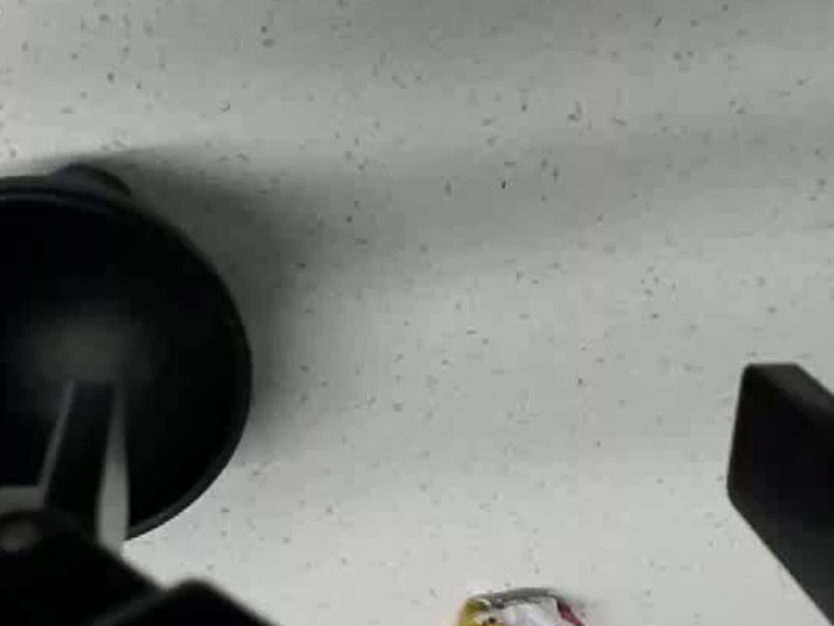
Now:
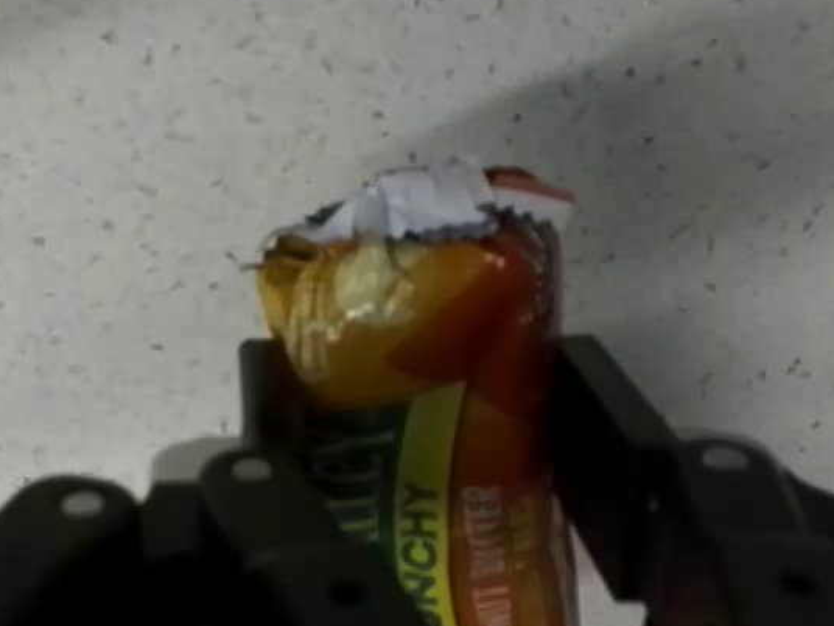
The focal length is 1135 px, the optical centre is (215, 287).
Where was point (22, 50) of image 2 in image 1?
[381, 482]
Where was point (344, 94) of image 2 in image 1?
[518, 537]
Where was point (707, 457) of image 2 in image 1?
on the gripper
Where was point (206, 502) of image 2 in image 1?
on the gripper
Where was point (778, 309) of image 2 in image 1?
out of view
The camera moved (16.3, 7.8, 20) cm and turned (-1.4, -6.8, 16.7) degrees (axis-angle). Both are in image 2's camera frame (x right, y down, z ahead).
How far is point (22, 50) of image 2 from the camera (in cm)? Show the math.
Same point in image 1: (381, 482)
Lens distortion: small
Corrected for the turn = (381, 482) rotated by (1.4, 6.8, -16.7) degrees = (566, 382)
Disparity in x = 566 − 22 = 544 px
Pixels from centre = 566 − 215 = 351 px
Depth = (focal length × move right − pixels from centre × move ahead) / disparity = (1135 × 16.3 − 351 × 20) / 544 = (18500.5 − 7020) / 544 = 11480.5 / 544 = 21.1 cm
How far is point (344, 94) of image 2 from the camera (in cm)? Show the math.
Same point in image 1: (518, 537)
Lens distortion: small
Corrected for the turn = (518, 537) rotated by (1.4, 6.8, -16.7) degrees = (723, 397)
Disparity in x = 723 − 344 = 379 px
Pixels from centre = 723 − 215 = 508 px
Depth = (focal length × move right − pixels from centre × move ahead) / disparity = (1135 × 16.3 − 508 × 20) / 379 = (18500.5 − 10160) / 379 = 8340.5 / 379 = 22.0 cm
